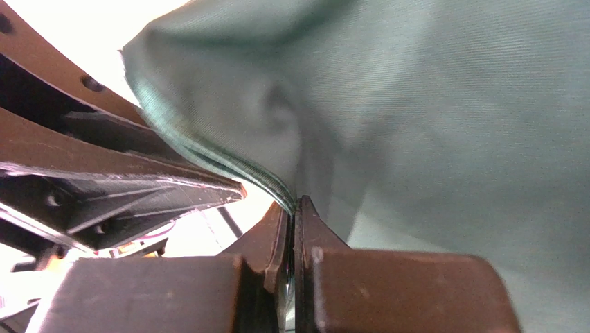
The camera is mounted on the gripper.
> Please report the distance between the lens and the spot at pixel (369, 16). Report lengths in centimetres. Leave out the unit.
11
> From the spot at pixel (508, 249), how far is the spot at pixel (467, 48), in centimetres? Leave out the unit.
7
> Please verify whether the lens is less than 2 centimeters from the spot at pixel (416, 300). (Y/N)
N.
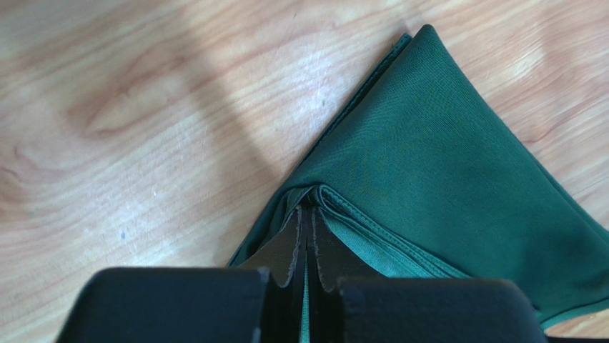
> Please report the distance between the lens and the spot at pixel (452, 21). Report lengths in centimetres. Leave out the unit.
14
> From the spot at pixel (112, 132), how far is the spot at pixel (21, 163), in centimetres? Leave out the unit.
4
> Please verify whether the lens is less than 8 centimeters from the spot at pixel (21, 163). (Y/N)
N.
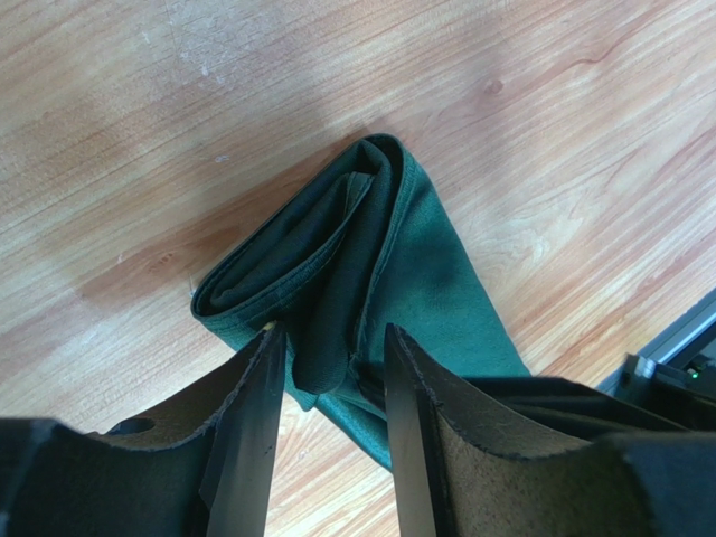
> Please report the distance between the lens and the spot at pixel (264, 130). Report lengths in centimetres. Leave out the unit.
15
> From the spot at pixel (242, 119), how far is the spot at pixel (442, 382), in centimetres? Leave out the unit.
9
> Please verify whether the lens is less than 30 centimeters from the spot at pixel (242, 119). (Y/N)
Y.
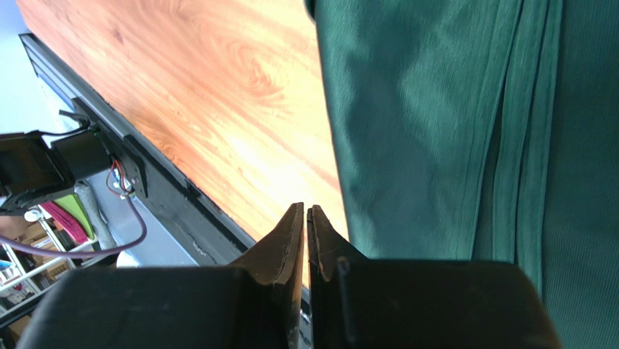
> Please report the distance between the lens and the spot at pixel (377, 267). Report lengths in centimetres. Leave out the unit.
3
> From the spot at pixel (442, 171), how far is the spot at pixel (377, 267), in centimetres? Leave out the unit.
12
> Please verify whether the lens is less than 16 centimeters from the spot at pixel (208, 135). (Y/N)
N.
